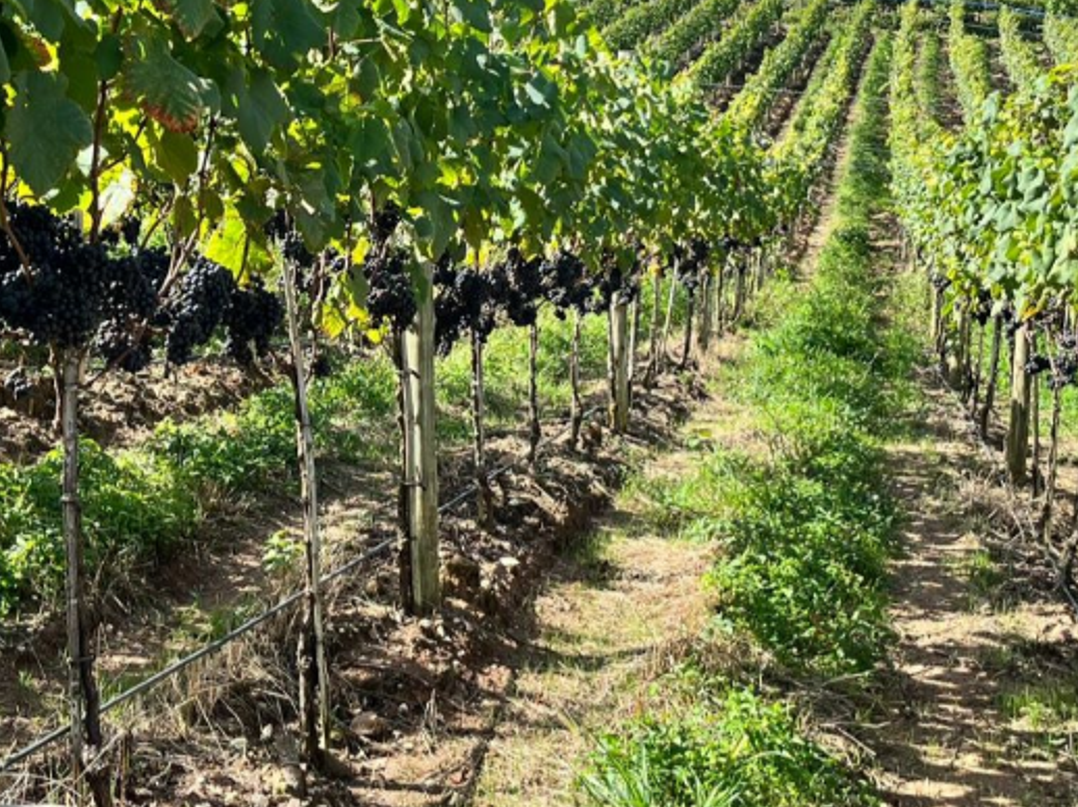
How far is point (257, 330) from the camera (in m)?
4.105
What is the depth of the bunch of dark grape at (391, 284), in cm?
511.7
